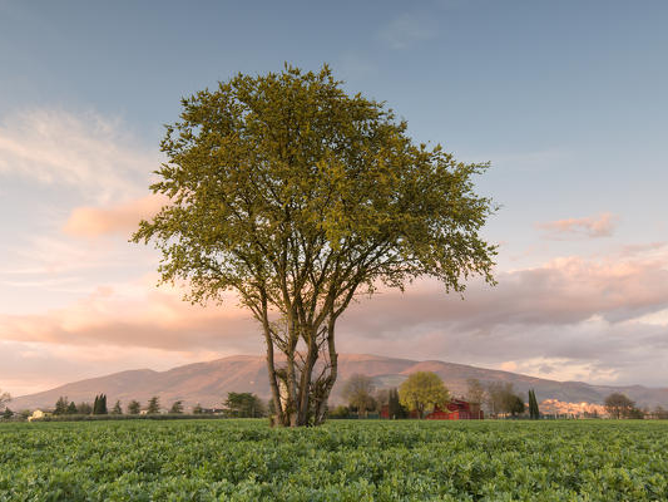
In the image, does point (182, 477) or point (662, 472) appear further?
point (662, 472)

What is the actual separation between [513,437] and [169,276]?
18710 millimetres

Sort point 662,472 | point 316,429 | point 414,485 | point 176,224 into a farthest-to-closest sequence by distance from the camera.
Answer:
point 176,224
point 316,429
point 662,472
point 414,485

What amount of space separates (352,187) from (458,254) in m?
7.59

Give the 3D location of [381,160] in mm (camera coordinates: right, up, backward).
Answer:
(2481, 4763, -23280)

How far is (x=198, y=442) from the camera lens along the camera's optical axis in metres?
12.6

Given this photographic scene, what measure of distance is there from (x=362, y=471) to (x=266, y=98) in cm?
2154

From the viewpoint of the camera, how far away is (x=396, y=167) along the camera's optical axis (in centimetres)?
2384

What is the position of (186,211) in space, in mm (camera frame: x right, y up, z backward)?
(-8107, 2190, -24454)

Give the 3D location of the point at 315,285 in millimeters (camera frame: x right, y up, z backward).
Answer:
(-1143, -2060, -27079)

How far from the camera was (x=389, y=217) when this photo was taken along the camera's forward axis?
21.5 m

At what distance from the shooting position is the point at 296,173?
24258 millimetres

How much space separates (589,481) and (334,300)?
19.4 metres

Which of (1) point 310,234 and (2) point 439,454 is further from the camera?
(1) point 310,234

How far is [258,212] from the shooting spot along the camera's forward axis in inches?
973

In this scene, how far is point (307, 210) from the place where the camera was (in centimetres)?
2236

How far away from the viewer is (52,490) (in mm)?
7696

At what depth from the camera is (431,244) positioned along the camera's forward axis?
78.9ft

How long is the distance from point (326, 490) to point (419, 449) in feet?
15.8

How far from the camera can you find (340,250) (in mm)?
25751

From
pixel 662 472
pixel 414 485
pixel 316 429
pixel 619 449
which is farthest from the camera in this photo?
pixel 316 429

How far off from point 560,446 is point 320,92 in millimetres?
20319

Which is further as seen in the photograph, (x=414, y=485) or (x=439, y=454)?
(x=439, y=454)
